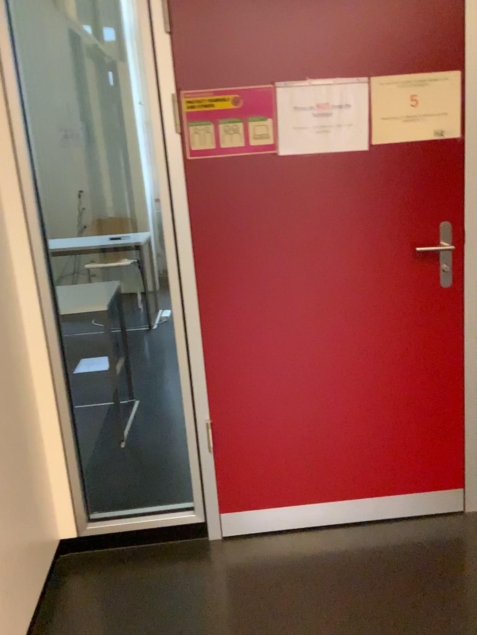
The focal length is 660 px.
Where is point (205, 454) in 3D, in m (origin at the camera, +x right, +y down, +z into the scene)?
(-0.12, 0.50, 2.40)

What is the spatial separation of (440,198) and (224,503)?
1.35 meters

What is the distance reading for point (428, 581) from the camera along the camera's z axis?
2.15m

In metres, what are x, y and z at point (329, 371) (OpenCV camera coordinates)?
(0.33, 0.19, 2.35)

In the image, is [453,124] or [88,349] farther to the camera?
[88,349]

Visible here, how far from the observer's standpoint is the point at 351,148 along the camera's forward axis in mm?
2152

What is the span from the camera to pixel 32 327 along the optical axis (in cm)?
227

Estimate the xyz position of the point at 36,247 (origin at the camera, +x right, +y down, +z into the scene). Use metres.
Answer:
(-0.69, -0.24, 2.23)

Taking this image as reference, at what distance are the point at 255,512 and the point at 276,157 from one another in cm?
131

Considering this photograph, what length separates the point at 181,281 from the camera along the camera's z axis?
2.24m

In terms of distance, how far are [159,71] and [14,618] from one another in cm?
170

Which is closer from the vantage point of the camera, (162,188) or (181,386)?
(162,188)

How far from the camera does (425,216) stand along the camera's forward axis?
2.22 meters

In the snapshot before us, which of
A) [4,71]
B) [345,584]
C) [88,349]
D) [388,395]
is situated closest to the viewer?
[4,71]

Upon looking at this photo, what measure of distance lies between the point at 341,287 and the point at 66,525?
133 centimetres

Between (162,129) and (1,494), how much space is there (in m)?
1.21

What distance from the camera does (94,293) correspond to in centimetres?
351

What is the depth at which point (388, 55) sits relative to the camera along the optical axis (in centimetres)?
207

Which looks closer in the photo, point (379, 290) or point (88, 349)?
point (379, 290)

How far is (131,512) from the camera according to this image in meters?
2.63

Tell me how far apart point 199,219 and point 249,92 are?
0.44m

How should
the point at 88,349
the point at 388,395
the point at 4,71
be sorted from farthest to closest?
the point at 88,349
the point at 388,395
the point at 4,71

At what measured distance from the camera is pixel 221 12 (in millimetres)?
2019
